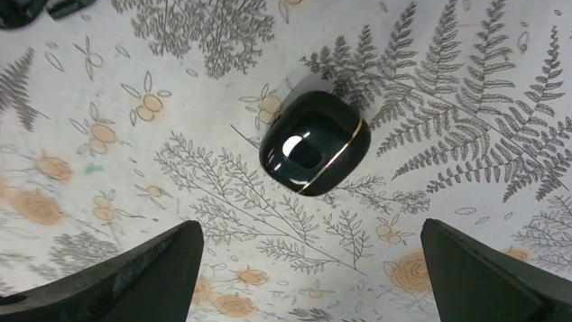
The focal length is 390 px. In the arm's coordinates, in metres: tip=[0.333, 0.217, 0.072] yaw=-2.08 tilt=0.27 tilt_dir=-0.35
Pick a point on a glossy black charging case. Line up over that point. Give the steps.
Glossy black charging case: pixel (314, 148)
Where the gripper would land: (316, 165)
Gap right in the picture ~ -0.002 m
Gap up in the picture ~ 0.009 m
Picture right, in the arm's axes = (cos(yaw), sin(yaw)) = (cos(-2.08), sin(-2.08)) = (-0.487, -0.873)
Picture up, in the arm's axes = (-sin(yaw), cos(yaw)) = (0.873, -0.487)
Move = gap right * picture right + gap up * picture up = -0.002 * (-0.487, -0.873) + 0.009 * (0.873, -0.487) = (0.009, -0.003) m
Target = tip + move = (0.333, 0.217) + (0.009, -0.003) = (0.342, 0.214) m
Distance to move = sqrt(0.009**2 + (-0.003)**2) = 0.009 m
Lined up before moving (within 0.02 m)? 0.009 < 0.02, so yes
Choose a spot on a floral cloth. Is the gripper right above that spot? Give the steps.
Floral cloth: pixel (508, 63)
Where the gripper would land: (316, 165)
Gap right in the picture ~ 0.087 m
Gap up in the picture ~ 0.042 m
Picture right, in the arm's axes = (cos(yaw), sin(yaw)) = (cos(-2.08), sin(-2.08)) = (-0.487, -0.873)
Picture up, in the arm's axes = (-sin(yaw), cos(yaw)) = (0.873, -0.487)
Move = gap right * picture right + gap up * picture up = 0.087 * (-0.487, -0.873) + 0.042 * (0.873, -0.487) = (-0.006, -0.096) m
Target = tip + move = (0.333, 0.217) + (-0.006, -0.096) = (0.327, 0.121) m
Distance to move = sqrt((-0.006)**2 + (-0.096)**2) = 0.096 m
Lined up (within 0.02 m)? 0.096 >= 0.02, so no
